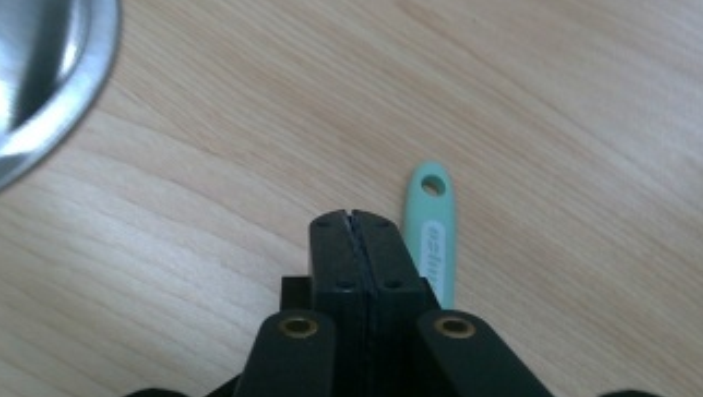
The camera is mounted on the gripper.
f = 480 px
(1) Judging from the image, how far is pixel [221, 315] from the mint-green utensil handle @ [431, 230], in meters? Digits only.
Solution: 0.065
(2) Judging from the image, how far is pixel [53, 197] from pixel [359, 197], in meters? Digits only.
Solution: 0.089
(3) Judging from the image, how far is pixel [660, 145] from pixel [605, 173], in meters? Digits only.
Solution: 0.027
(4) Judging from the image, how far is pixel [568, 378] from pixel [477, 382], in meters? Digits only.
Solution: 0.093
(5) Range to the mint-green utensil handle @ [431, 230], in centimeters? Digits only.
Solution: 14.2
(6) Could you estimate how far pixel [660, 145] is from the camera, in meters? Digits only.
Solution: 0.178
